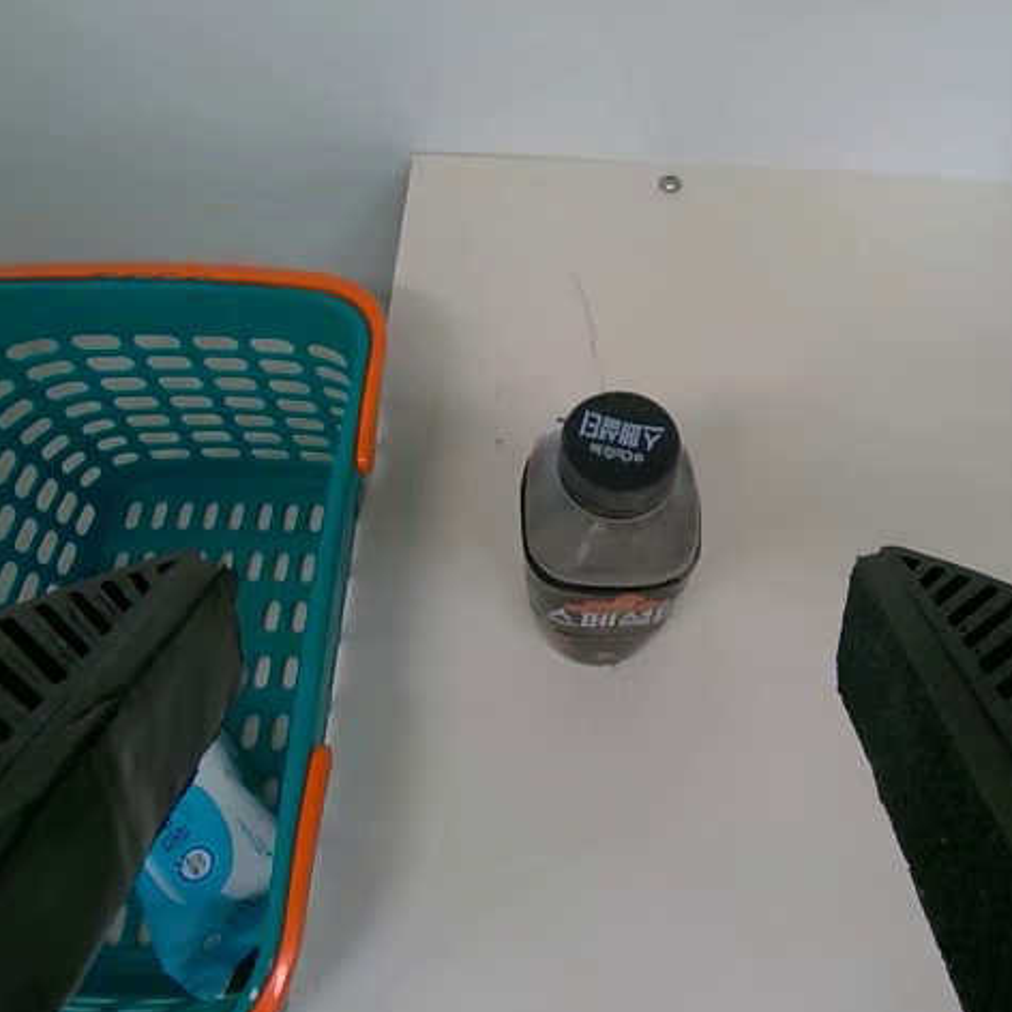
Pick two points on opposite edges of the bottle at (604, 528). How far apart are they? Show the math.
True size ≈ 6.4 cm
Edges: (522, 528), (700, 528)
Apparent size = 700 - 522 = 178 px
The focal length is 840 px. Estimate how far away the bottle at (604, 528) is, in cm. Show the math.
Distance from the camera = focal length × true size / apparent size = 840 × 6.4 / 178 = 30.2 cm
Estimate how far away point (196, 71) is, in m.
0.499
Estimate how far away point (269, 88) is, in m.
0.509
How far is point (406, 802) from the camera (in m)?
0.378
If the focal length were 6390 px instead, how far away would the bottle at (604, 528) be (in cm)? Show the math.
Distance from the camera = focal length × true size / apparent size = 6390 × 6.4 / 178 = 229.8 cm
